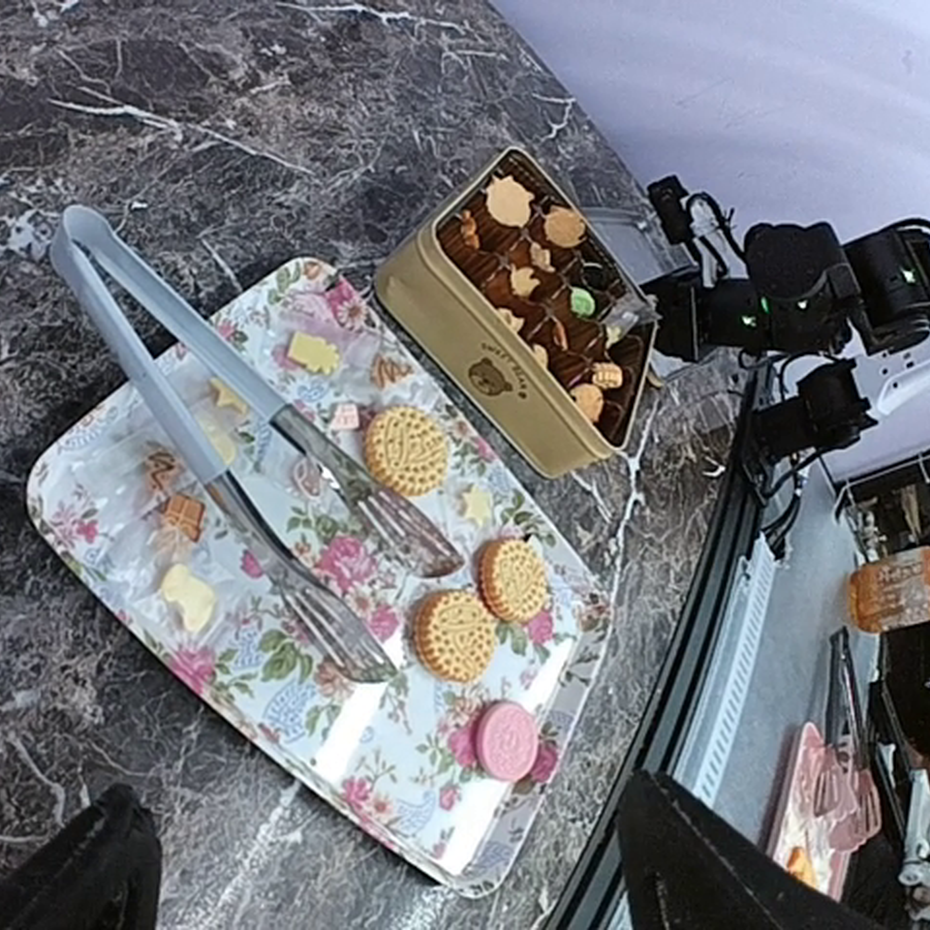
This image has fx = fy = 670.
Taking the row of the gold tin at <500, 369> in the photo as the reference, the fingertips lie below it.
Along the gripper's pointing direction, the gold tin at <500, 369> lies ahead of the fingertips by 0.31 metres.
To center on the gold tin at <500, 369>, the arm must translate right.
